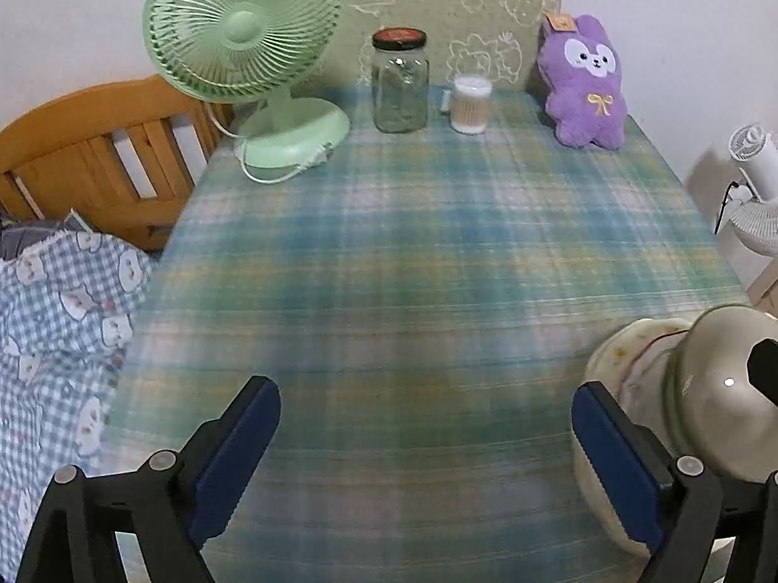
Estimate depth: the small cotton-swab container. [cm] Just the number.
=> 49.7
Next: the green desk fan or the purple plush rabbit, which is closer to the camera?
=> green desk fan
i need the depth for the plaid-covered table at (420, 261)
[cm] Just the number.
=> 38.4
